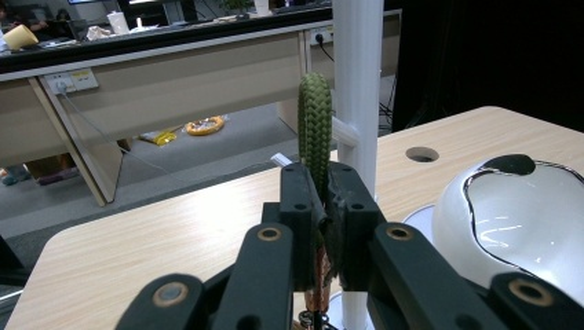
**Question:** The spot at pixel [105, 300] vs the spot at pixel [380, 162], which is nearer the lens?
**Answer:** The spot at pixel [105, 300] is nearer.

**Question:** Depth check: which is nearer the camera, the spot at pixel [255, 194] or the spot at pixel [61, 50]?
**Answer:** the spot at pixel [255, 194]

**Question:** Distance of the spot at pixel [254, 201] from the lens?
**Answer:** Depth: 41.7 centimeters.

**Question:** Quick sanity check: the spot at pixel [204, 200] more than 100 centimeters out from the camera? Yes or no?
**Answer:** No

**Question:** I need the actual distance from the spot at pixel [380, 162] to the spot at pixel [105, 300], not the on-screen one.
**Answer:** Around 39.5 centimeters, point to point.

**Question:** How far off is the spot at pixel [204, 200] from the spot at pixel [255, 194]?
**Answer:** roughly 7.4 centimeters

**Question:** Estimate how far from the lens the spot at pixel [210, 128] is.
**Answer:** Somewhere near 224.5 centimeters.

**Question:** What's the length of the vector from the spot at pixel [254, 201] to the spot at pixel [61, 50]?
**Answer:** That's roughly 118.3 centimeters.

